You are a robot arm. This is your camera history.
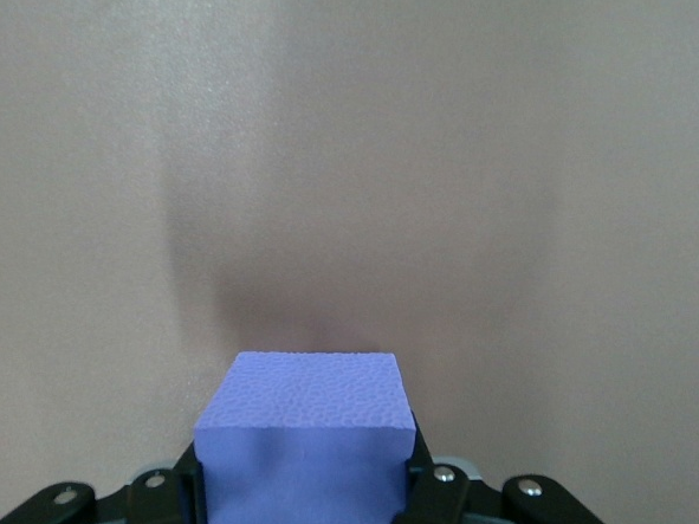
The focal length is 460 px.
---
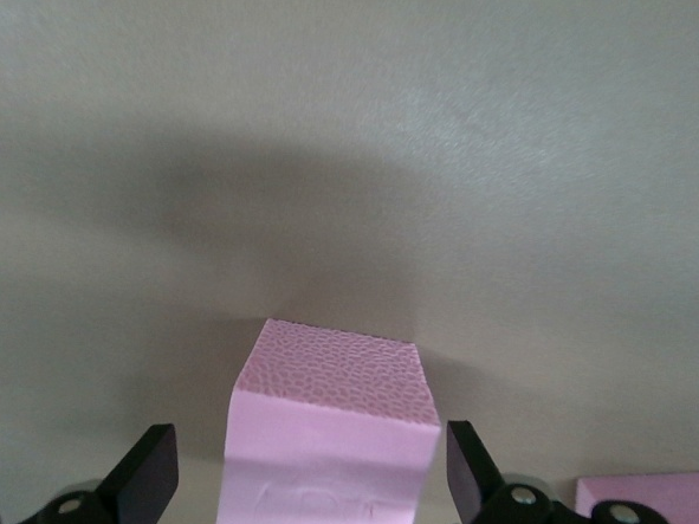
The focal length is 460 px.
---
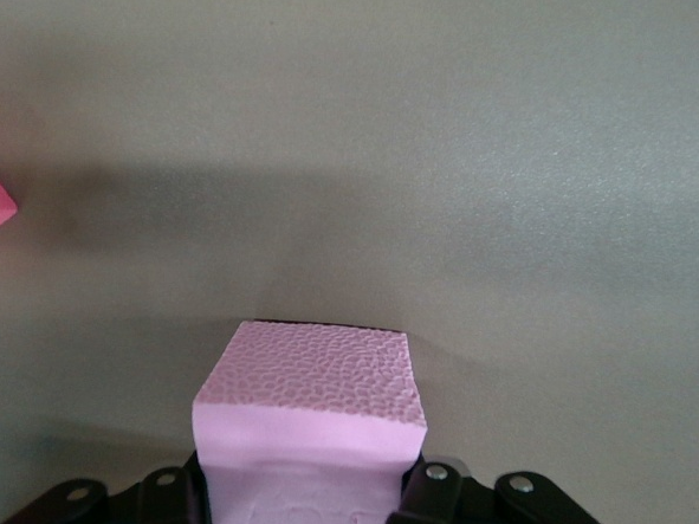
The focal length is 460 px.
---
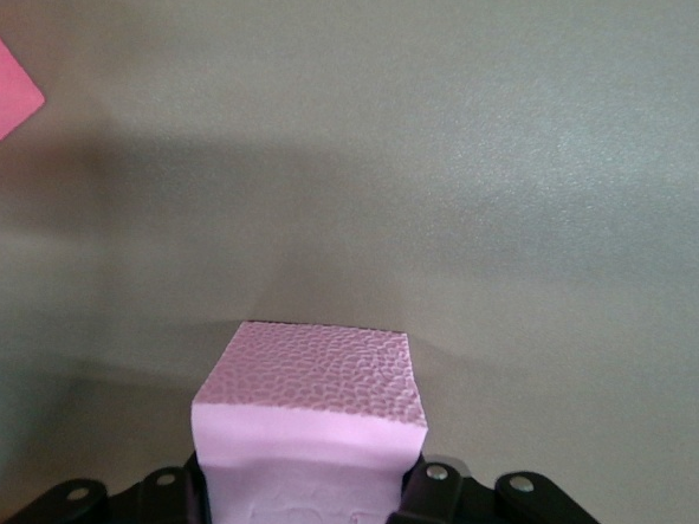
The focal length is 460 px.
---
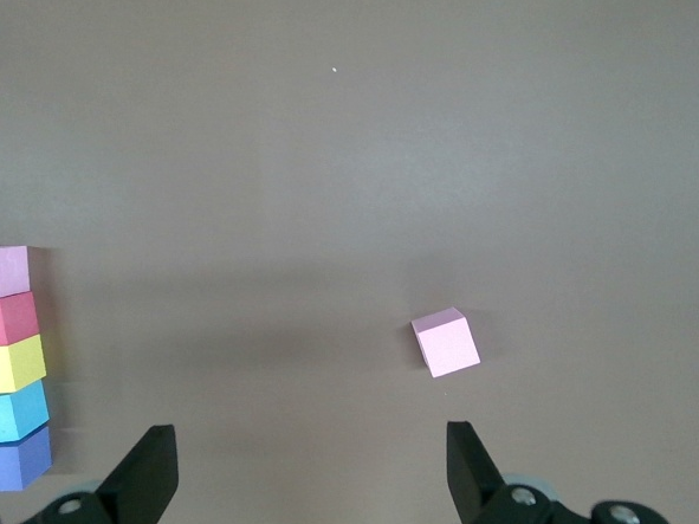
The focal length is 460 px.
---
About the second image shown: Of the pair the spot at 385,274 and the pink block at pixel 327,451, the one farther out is the spot at 385,274.
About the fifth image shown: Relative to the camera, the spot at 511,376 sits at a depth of 24.4 inches.
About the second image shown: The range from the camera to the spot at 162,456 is 5.4 inches.
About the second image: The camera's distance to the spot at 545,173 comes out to 6.5 inches.
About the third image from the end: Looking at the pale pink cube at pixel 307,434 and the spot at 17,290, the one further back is the spot at 17,290.
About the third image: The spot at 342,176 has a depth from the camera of 6.5 inches.
